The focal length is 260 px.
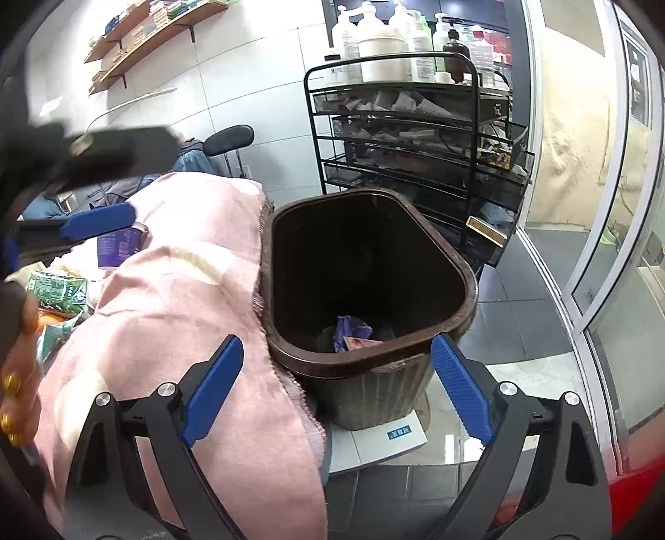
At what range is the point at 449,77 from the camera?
38.5 cm

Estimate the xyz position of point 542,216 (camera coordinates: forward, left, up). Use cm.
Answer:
(118.3, -127.3, 32.4)

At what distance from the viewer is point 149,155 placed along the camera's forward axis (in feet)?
0.205

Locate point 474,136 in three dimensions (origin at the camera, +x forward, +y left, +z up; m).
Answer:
(0.369, -0.248, 0.238)

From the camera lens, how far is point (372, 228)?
1.427 ft

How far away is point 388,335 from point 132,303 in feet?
1.585

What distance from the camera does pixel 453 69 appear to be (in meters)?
0.430

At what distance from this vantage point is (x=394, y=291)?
0.472m

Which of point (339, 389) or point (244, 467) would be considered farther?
point (339, 389)

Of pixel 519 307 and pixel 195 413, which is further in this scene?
pixel 519 307

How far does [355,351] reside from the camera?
182 millimetres

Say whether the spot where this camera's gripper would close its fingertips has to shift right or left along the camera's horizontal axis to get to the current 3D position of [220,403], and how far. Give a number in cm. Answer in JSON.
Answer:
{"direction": "left", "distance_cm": 4.7}

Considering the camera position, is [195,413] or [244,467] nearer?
[195,413]

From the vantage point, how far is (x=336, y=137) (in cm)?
63.8

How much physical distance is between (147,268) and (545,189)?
1.712m

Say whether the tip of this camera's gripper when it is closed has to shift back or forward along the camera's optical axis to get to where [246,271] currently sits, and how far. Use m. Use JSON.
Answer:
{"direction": "forward", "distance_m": 0.070}

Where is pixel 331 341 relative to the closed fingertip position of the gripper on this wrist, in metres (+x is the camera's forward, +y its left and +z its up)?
(0.407, 0.014, -0.121)

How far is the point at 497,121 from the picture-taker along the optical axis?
0.504 meters

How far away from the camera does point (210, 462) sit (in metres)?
0.100

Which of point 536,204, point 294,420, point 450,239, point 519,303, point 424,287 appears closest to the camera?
point 294,420

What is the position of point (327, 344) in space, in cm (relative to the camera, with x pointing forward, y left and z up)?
(53.1, 2.0, -16.4)

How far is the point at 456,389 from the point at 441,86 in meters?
0.508

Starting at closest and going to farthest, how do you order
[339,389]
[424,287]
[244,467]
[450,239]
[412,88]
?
[244,467], [339,389], [424,287], [412,88], [450,239]

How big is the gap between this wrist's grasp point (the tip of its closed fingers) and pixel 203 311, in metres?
0.112

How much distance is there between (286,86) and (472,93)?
1.032 meters

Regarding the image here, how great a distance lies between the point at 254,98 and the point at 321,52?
0.420m

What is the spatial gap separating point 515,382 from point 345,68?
1.121 m
